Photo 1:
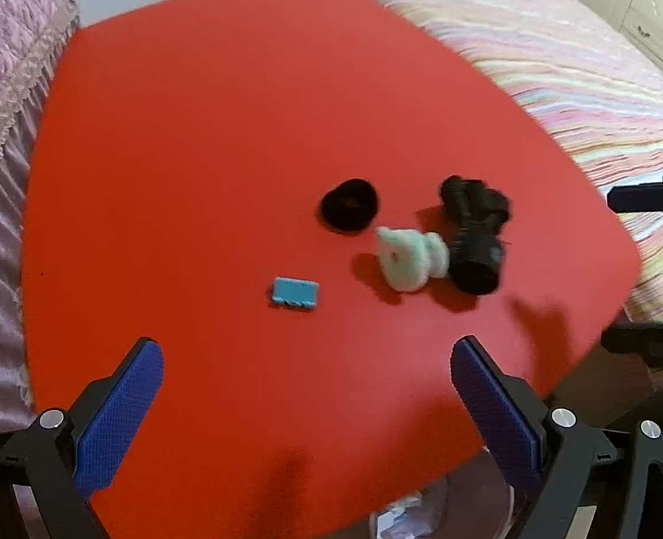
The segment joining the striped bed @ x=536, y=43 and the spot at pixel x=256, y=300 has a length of 0.913 metres.
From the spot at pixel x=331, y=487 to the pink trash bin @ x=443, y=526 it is 0.503 metres.
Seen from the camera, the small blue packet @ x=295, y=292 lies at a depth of 0.210 metres.
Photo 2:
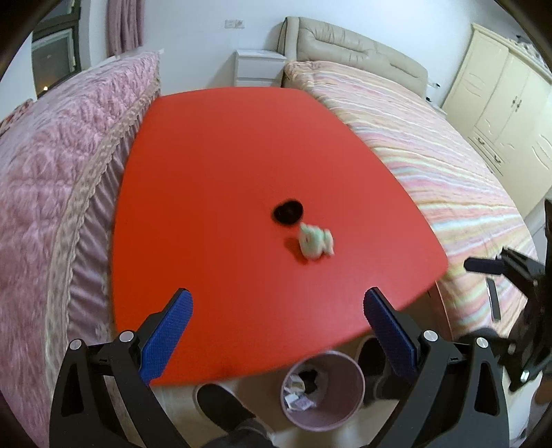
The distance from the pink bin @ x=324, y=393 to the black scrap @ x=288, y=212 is 0.584 metres.
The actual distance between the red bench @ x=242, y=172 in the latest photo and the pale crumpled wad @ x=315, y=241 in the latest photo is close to 0.172 metres.
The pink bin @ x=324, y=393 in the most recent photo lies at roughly 0.508 metres from the camera.
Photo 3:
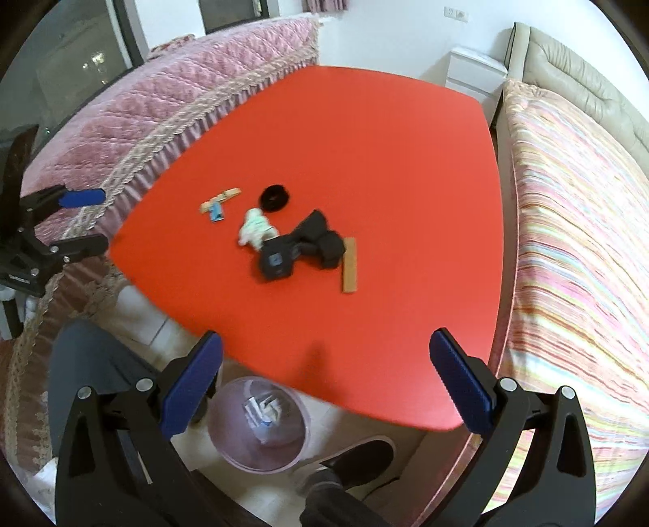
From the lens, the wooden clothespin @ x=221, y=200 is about 0.302 metres away.
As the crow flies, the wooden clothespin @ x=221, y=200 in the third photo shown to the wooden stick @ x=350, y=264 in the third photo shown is 0.190 metres.
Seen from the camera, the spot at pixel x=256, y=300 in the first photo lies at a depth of 0.212 metres.
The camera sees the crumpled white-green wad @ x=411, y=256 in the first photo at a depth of 0.206 metres.
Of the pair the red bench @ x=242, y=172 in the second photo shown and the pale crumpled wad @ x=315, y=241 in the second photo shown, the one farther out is the red bench.
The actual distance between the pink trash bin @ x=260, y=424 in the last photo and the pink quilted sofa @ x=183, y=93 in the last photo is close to 0.786 metres.
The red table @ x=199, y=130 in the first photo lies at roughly 0.280 metres from the camera.
